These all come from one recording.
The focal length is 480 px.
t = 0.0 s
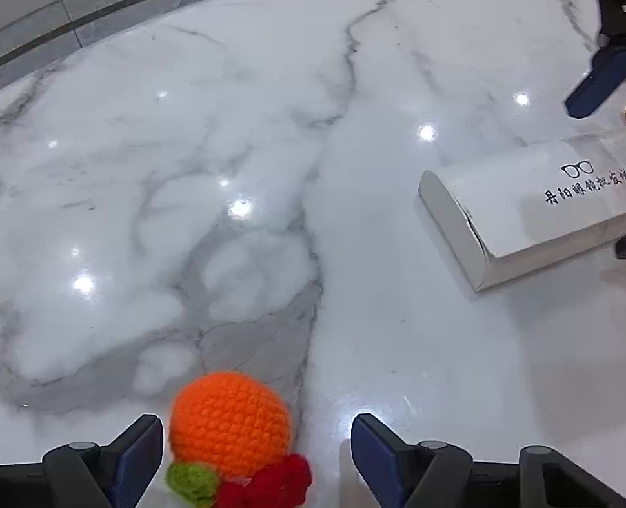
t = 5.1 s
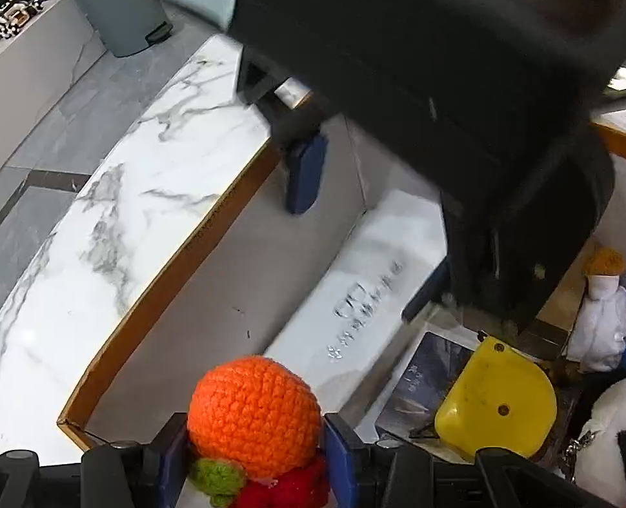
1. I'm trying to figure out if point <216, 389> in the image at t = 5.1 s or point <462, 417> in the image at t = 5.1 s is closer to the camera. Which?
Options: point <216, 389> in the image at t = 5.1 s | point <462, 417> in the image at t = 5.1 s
point <216, 389> in the image at t = 5.1 s
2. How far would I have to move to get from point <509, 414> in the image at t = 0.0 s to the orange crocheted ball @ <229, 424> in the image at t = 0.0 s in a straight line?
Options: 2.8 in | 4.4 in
4.4 in
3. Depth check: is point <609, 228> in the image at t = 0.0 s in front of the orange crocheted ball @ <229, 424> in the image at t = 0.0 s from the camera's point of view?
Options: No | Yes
No
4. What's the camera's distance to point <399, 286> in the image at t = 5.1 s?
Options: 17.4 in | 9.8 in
9.8 in
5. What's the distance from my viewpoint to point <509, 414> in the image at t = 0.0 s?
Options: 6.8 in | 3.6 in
6.8 in
